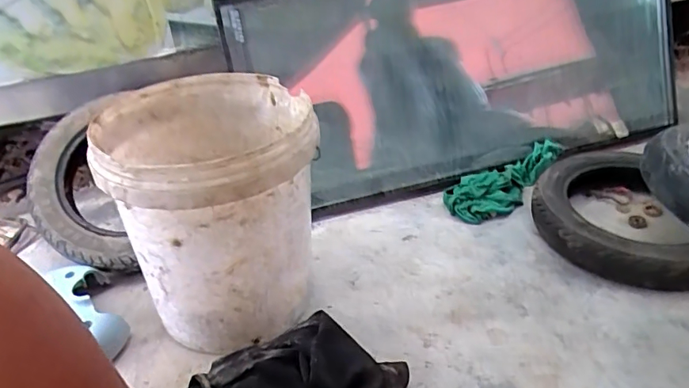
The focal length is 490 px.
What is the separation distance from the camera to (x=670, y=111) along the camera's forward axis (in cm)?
125.0

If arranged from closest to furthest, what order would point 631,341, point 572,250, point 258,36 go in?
1. point 631,341
2. point 572,250
3. point 258,36

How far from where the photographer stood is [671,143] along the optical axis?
2.850 ft

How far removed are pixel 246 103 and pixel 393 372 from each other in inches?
18.82

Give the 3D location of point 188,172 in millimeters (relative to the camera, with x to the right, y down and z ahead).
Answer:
(-179, -25, 561)

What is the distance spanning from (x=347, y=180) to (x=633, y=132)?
75.2 centimetres

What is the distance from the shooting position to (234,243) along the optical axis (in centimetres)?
64.4

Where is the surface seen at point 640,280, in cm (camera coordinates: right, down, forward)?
(49.8, 14.6, 82.3)

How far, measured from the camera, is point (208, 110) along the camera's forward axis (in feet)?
2.750

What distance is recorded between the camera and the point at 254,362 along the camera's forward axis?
65.4cm

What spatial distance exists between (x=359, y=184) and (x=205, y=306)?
0.491m

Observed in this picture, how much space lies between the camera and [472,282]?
2.907 feet

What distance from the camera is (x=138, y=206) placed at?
59.2 cm

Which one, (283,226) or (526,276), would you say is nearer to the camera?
(283,226)

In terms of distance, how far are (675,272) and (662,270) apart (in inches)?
0.73

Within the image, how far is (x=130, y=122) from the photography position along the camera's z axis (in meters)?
0.759

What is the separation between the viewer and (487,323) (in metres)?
0.799

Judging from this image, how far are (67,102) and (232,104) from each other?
1.597ft

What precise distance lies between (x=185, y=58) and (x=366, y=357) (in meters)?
0.764

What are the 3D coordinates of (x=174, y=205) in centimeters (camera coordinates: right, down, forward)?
(-20.0, 1.3, 57.5)

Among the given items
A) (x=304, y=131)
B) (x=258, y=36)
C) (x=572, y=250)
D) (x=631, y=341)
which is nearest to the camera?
(x=304, y=131)

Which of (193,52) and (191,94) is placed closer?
(191,94)

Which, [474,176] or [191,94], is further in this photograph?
[474,176]
